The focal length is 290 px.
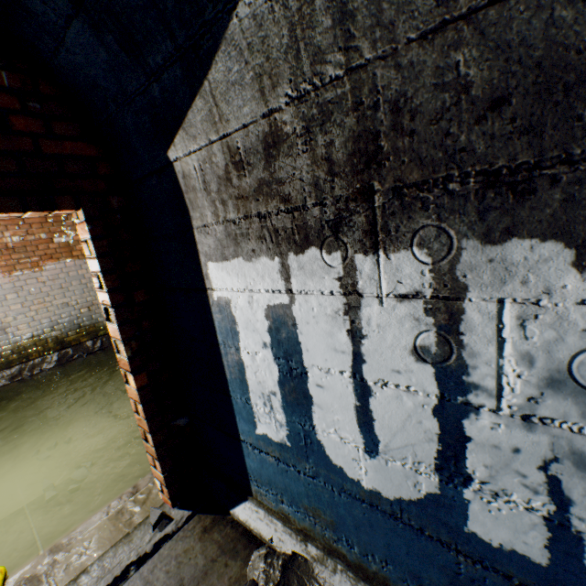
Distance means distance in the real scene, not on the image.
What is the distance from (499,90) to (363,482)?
56.4 inches

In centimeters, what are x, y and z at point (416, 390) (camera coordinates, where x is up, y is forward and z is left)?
(-33, 100, -42)

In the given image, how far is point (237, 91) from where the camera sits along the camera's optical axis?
1084 mm

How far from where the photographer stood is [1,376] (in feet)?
15.8

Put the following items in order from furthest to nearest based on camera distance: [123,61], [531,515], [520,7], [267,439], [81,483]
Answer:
[81,483] > [267,439] > [123,61] > [531,515] > [520,7]

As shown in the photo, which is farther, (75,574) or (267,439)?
(75,574)

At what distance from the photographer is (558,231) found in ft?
2.21

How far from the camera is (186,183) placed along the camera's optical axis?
1475 mm

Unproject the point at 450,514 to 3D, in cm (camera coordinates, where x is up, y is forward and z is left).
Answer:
(-79, 105, -57)

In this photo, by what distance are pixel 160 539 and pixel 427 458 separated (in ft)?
6.20

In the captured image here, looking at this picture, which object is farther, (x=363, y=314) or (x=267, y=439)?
(x=267, y=439)

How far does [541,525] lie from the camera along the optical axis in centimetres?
87

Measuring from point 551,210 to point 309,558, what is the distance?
77.3 inches

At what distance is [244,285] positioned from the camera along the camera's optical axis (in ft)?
4.66

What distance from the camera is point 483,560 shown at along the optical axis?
1019mm

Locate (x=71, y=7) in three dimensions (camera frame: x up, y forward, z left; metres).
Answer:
(1.16, 1.19, 0.90)

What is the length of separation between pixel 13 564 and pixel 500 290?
3.48 metres

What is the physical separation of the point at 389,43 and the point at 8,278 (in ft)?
21.4

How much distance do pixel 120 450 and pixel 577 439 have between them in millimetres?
4003

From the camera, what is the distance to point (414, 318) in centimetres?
94

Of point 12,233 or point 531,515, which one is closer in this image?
point 531,515

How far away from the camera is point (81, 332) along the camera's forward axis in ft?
18.9

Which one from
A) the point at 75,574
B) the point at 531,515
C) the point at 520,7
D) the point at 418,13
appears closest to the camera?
the point at 520,7
